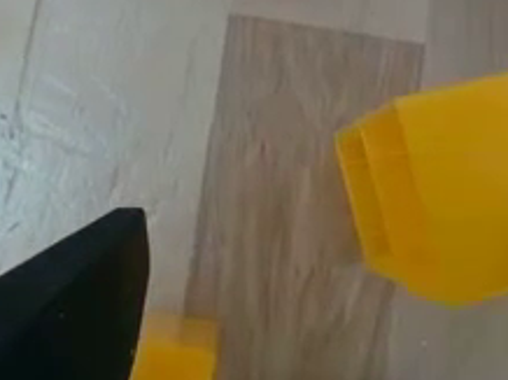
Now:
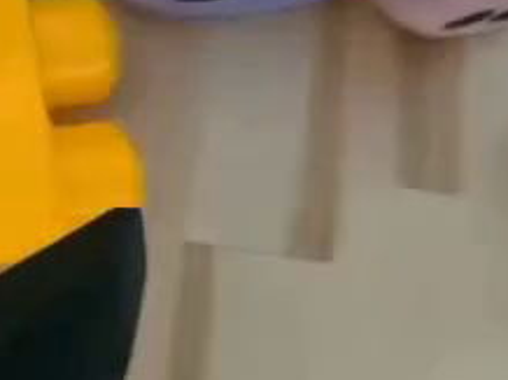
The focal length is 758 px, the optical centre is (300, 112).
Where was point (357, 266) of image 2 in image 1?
out of view
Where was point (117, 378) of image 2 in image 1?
on the gripper
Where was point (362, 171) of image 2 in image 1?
out of view
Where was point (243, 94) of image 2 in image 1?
out of view
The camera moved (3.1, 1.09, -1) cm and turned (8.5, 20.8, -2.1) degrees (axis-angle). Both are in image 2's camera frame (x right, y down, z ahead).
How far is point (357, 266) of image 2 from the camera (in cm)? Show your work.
Same point in image 1: out of view, so can't triangulate
Depth ≈ 21.6 cm
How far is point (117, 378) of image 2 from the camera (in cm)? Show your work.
Same point in image 1: it moves with the camera, so can't triangulate
Depth ≈ 9.4 cm
